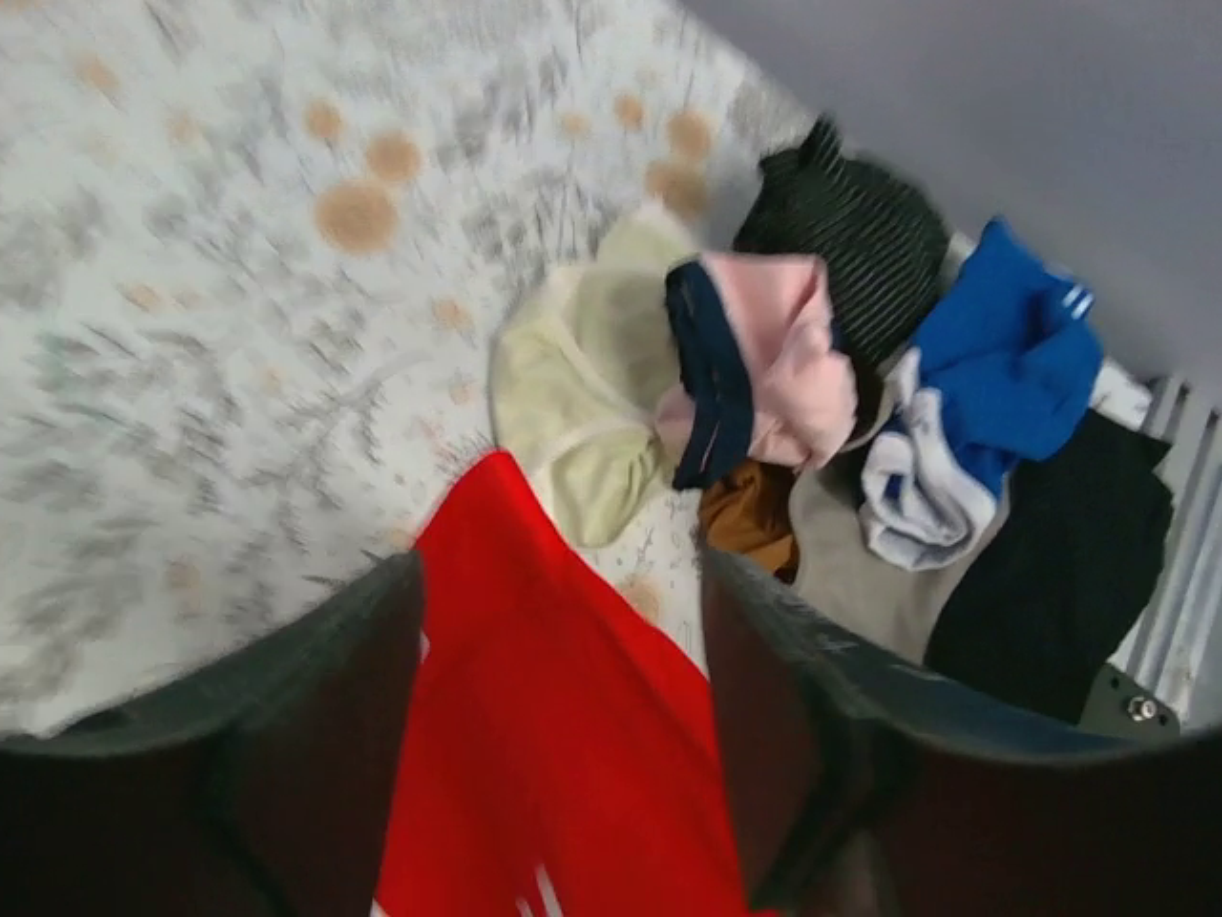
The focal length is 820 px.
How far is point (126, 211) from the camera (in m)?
0.380
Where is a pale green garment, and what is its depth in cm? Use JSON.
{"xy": [583, 363], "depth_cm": 41.6}
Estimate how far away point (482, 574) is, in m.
0.396
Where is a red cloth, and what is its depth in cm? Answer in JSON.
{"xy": [560, 797], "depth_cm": 38.6}
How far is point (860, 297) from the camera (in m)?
0.403
